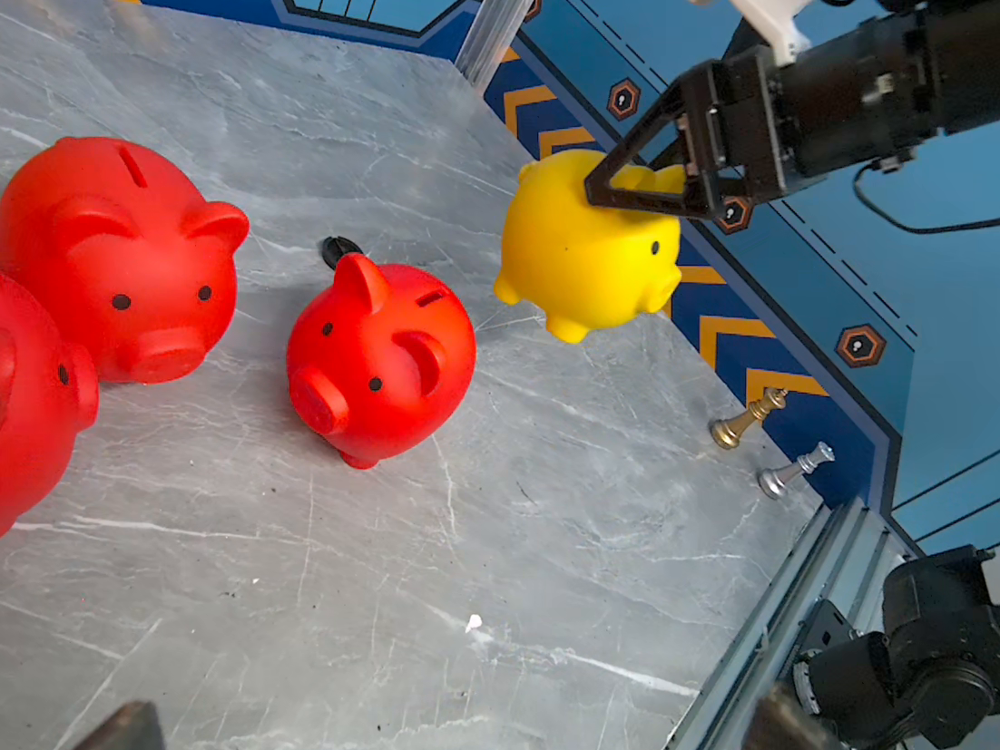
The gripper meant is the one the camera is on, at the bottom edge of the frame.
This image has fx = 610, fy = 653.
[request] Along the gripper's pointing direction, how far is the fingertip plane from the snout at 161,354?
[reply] 20.1 cm
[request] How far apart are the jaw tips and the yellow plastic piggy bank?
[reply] 30.4 cm
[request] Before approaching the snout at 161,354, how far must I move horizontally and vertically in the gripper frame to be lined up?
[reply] left by 14.0 cm and down by 2.8 cm
